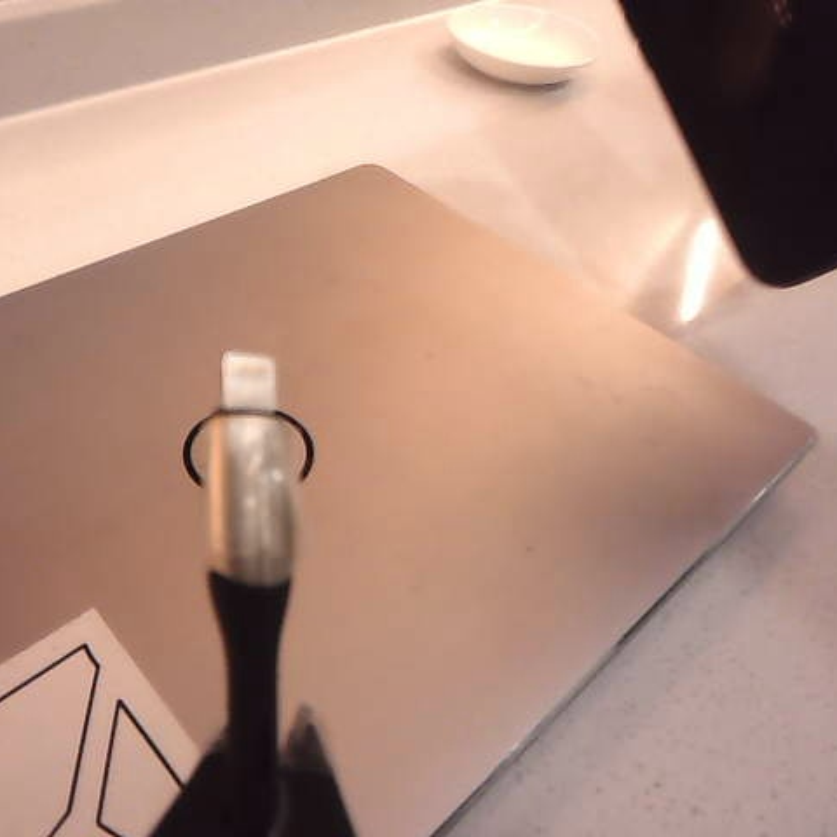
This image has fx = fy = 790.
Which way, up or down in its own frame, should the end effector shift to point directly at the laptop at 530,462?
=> The gripper should go down.
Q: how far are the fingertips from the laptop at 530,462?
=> My estimate: 6.8 inches.
